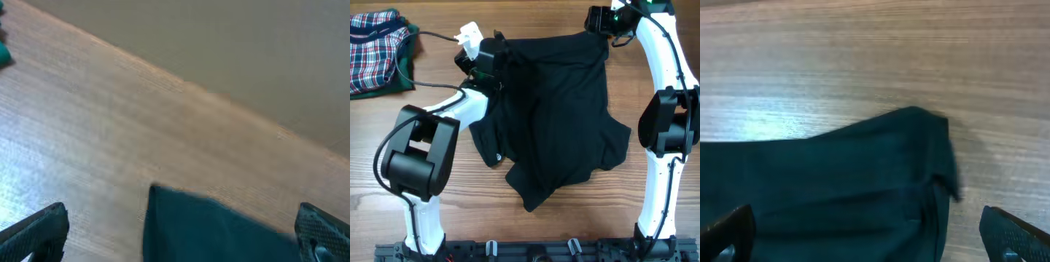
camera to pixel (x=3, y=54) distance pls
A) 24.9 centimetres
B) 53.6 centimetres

A

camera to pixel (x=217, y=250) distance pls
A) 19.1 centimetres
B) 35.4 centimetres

A

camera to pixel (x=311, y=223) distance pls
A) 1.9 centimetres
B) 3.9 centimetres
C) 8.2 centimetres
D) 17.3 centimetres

C

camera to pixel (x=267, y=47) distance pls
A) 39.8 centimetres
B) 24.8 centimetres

B

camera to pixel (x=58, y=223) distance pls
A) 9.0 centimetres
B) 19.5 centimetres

A

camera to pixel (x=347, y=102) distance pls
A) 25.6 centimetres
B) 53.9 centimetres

A

